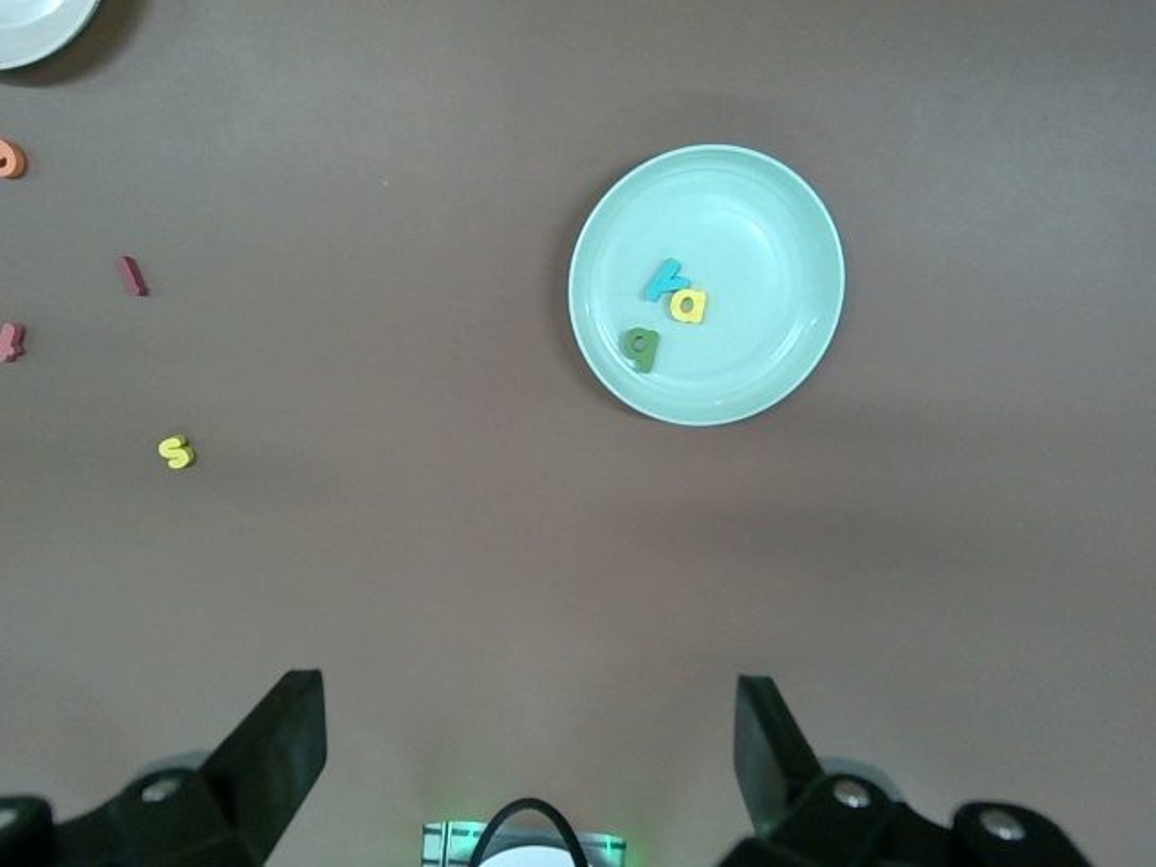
Question: What's the camera's distance to the plate at column 725, row 212? Report lengths in centimetres.
Answer: approximately 50.4 cm

Question: Would you mind estimating how wide the plate at column 725, row 212 is? Report lengths in centimetres.
Answer: approximately 19.7 cm

